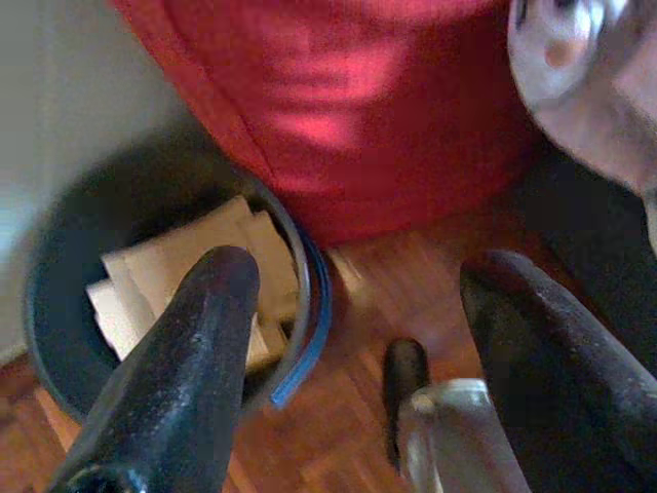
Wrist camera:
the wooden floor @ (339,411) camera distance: 634mm
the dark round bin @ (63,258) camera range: 464mm
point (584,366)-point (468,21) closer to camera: point (584,366)
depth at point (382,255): 665mm
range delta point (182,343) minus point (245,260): -31mm
